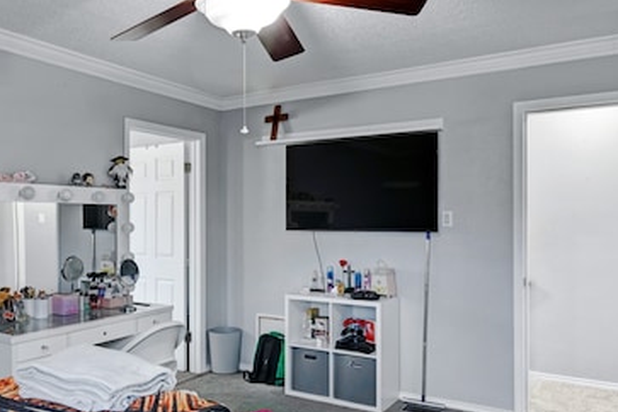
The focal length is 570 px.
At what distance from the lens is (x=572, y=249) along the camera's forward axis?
4.85 metres

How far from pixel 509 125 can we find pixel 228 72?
191cm

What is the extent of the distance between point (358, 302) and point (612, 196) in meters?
2.28

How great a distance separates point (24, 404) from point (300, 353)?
114 inches

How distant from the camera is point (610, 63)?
12.0ft

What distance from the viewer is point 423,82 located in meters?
4.15

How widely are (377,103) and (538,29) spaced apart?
1.22m

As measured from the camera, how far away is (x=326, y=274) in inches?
174

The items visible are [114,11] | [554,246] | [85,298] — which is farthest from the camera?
[554,246]

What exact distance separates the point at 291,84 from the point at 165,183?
1352 mm

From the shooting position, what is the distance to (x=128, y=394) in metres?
1.43

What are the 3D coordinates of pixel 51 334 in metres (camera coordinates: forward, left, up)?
(2.77, 1.33, -0.66)

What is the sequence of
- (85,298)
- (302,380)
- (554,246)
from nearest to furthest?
1. (85,298)
2. (302,380)
3. (554,246)

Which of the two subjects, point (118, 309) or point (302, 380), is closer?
point (118, 309)

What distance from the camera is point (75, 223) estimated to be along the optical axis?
3.46 m

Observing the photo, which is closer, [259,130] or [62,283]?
[62,283]

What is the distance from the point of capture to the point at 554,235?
16.2 ft

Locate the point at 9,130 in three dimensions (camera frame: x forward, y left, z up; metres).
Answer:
(3.12, 1.72, 0.44)

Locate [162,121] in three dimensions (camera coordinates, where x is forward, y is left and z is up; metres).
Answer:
(4.29, 1.13, 0.64)

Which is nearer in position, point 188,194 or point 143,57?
point 143,57

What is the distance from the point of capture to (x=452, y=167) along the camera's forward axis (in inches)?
160

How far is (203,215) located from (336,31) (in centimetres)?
200

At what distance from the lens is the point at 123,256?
12.4 feet
